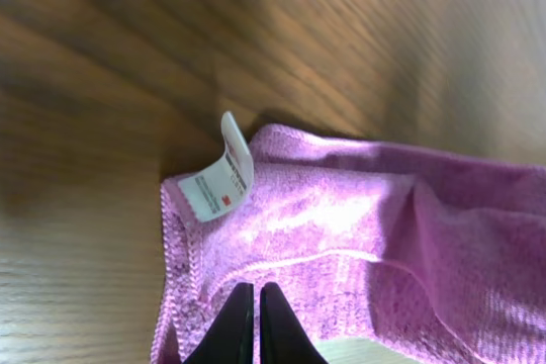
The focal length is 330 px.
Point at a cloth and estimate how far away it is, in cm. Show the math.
Pixel: (410, 239)
Edges: (363, 142), (363, 337)
Span in the image = 337 − 142 = 195 px
True span ≈ 11.4 cm
Depth = focal length × true span ÷ span in the image = 330 × 11.4 ÷ 195 = 19.3 cm
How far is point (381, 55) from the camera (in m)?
0.192
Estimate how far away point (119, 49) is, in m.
0.110
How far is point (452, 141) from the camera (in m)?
0.271
